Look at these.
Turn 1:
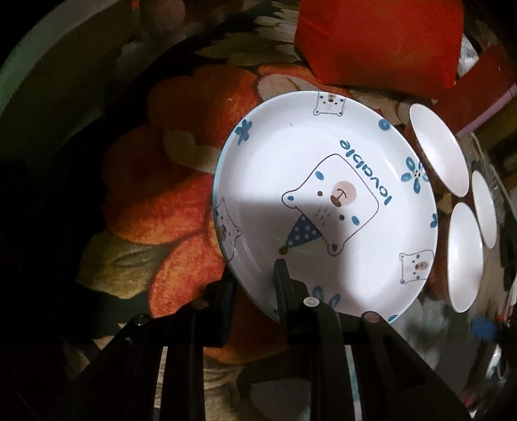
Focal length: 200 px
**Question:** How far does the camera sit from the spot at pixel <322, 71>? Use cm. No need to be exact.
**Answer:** Approx. 18 cm

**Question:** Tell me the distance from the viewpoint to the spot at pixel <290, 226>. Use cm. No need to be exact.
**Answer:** Approx. 14 cm

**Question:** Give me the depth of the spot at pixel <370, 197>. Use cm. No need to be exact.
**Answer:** Approx. 15 cm

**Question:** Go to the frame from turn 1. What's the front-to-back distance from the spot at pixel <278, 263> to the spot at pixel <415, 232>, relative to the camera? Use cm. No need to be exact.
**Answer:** Approx. 2 cm

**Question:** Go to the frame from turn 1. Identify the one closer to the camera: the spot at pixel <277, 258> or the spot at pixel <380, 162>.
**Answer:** The spot at pixel <277, 258>

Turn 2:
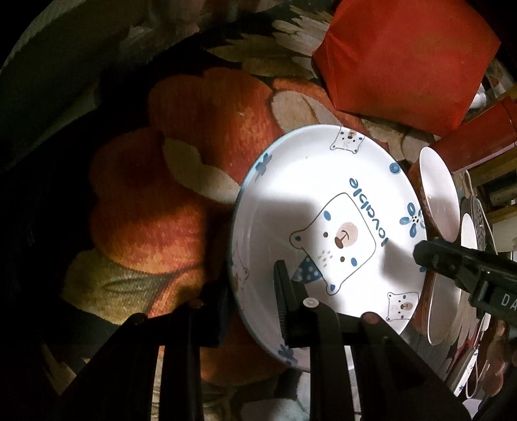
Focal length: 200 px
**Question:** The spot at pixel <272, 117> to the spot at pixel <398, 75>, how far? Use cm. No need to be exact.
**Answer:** Approx. 14 cm

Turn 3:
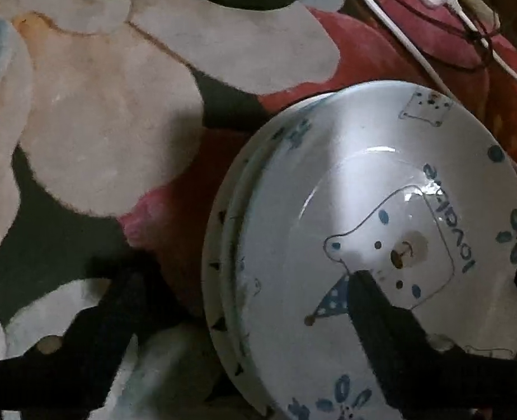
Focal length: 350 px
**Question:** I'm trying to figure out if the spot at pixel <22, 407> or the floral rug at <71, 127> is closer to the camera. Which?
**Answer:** The spot at pixel <22, 407>

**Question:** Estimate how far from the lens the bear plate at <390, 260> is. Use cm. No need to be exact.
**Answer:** Approx. 17 cm

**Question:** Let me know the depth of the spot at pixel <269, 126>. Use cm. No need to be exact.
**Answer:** Approx. 16 cm

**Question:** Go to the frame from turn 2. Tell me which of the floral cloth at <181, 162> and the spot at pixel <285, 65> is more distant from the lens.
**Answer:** The spot at pixel <285, 65>

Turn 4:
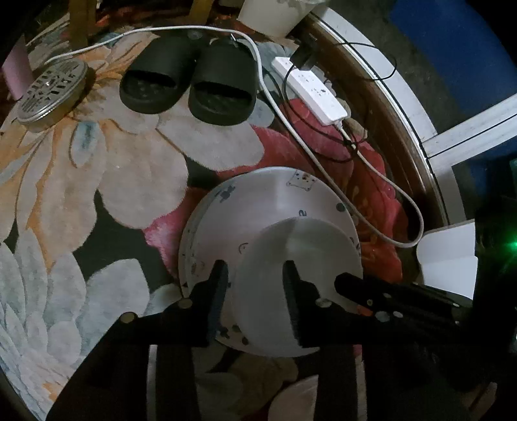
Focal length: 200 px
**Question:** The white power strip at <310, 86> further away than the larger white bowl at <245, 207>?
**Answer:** Yes

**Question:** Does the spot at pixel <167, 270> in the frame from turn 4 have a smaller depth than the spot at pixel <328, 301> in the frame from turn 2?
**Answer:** No

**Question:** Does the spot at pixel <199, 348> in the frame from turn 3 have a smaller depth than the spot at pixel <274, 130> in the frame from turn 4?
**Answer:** Yes

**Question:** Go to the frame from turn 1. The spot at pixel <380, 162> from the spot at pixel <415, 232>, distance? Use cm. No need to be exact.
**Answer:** Approx. 7 cm

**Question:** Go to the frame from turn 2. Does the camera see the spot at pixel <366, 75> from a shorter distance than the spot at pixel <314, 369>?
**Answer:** No

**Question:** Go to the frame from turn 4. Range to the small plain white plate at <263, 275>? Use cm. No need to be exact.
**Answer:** Approx. 14 cm

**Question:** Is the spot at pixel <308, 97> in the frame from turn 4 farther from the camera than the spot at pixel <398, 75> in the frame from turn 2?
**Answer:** Yes

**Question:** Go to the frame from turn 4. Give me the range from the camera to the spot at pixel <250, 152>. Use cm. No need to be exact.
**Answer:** Approx. 26 cm

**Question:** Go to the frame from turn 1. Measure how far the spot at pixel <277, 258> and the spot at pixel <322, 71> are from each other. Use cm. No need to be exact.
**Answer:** Approx. 21 cm

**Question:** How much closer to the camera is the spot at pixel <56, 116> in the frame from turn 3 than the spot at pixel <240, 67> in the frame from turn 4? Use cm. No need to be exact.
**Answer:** 7 cm

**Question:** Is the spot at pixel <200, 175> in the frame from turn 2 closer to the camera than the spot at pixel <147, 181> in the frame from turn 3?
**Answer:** Yes

